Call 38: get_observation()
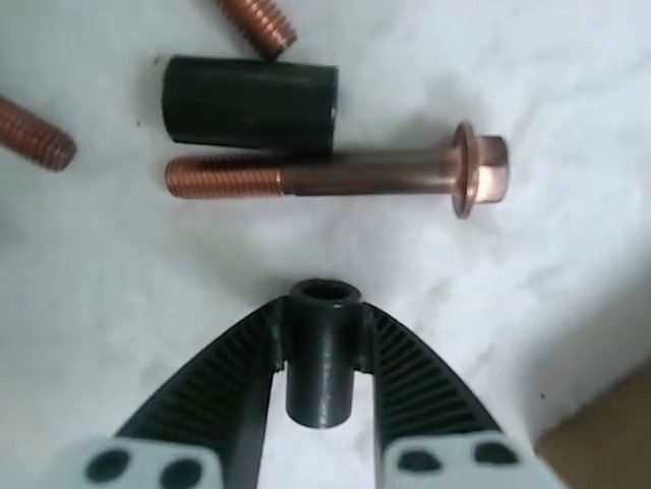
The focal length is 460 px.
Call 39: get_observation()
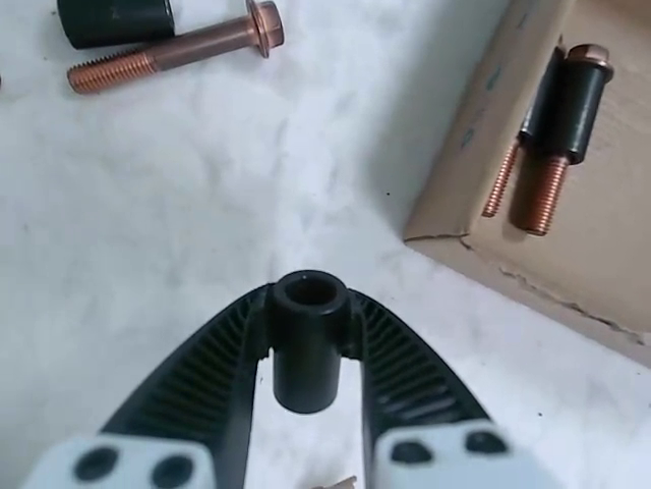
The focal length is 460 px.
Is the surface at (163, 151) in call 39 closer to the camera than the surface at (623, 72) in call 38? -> no
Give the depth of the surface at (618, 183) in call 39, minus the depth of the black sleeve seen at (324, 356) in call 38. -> 65 millimeters
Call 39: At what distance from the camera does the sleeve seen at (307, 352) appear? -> 120 millimeters
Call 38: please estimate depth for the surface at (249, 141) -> 100 millimeters
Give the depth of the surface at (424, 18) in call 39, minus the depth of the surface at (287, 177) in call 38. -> 73 millimeters
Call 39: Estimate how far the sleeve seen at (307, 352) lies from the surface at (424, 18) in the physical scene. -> 134 millimeters
